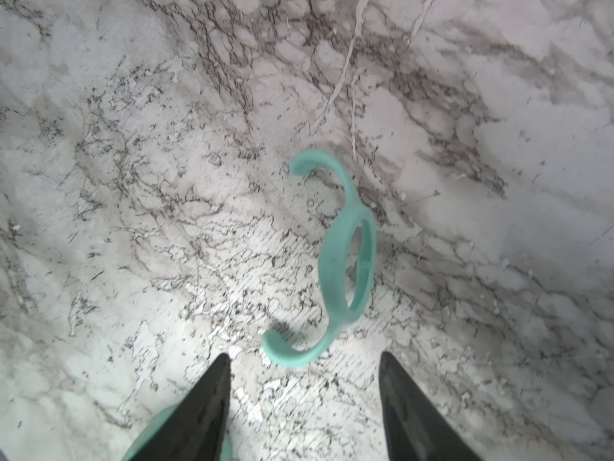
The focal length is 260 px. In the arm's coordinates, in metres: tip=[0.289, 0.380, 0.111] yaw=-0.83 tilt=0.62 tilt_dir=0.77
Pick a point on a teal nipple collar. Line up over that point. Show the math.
Teal nipple collar: pixel (285, 354)
Spot straight below the gripper: (309, 320)
Gap right in the image ≈ -0.016 m
Gap up in the image ≈ -0.018 m
Image right, in the arm's axes = (cos(yaw), sin(yaw)) = (cos(-0.83), sin(-0.83)) = (0.675, -0.738)
Image up, in the arm's axes = (-sin(yaw), cos(yaw)) = (0.738, 0.675)
Move = gap right · image right + gap up · image up = -0.016 · (0.675, -0.738) + (-0.018) · (0.738, 0.675) = (-0.024, 0.000) m
Target = tip + move = (0.289, 0.380) + (-0.024, 0.000) = (0.265, 0.380) m
Distance to move = √((-0.024)² + 0.000²) = 0.024 m
Lined up already (within 0.02 m)? 0.024 ≥ 0.02, so no
